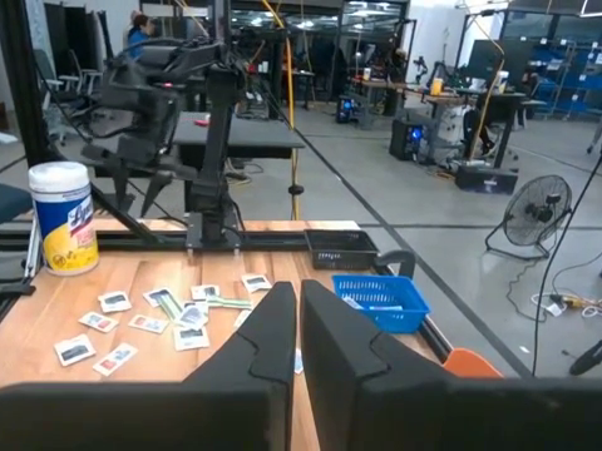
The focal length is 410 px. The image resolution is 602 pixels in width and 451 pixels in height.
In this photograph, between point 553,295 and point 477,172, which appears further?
point 477,172

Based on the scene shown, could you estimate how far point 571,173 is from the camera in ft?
16.39

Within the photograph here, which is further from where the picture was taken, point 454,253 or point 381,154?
point 381,154

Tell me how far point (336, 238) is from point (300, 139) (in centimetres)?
61.6

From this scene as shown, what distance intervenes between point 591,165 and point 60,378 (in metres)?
6.30

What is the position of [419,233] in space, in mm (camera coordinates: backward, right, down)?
(-3314, 925, 66)

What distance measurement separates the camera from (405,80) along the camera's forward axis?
5841 mm

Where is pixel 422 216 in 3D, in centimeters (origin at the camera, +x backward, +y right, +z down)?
(-365.5, 104.1, -8.1)

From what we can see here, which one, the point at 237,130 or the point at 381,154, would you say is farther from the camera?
the point at 381,154

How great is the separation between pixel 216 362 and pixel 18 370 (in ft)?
2.14

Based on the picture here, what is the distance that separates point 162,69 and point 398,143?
16.606 feet

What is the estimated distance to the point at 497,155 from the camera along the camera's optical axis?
4736 millimetres

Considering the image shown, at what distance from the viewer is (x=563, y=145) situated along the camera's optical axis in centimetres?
601.7

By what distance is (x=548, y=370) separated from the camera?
198.0 cm

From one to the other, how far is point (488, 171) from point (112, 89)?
4.47m

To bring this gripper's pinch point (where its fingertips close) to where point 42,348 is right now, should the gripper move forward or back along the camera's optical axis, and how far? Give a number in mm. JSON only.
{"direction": "forward", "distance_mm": 477}

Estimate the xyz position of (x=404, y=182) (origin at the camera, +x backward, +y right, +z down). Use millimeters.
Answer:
(-4579, 1117, -472)

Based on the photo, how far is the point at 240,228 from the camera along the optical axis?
1014 mm

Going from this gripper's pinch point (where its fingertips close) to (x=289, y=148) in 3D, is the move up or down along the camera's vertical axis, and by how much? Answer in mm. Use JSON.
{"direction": "up", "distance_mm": 288}

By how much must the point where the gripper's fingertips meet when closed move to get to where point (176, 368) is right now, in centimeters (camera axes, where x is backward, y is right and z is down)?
(-47.6, -18.5, 19.5)

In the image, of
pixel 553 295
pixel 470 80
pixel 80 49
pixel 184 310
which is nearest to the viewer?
pixel 184 310

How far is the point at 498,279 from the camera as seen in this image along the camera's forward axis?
274.6 centimetres

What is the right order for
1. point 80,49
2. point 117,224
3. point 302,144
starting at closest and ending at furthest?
point 117,224 < point 302,144 < point 80,49

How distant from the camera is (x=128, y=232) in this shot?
926mm

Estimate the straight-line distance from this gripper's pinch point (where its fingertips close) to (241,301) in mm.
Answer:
673

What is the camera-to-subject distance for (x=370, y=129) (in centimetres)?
678.9

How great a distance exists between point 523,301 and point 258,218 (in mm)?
1859
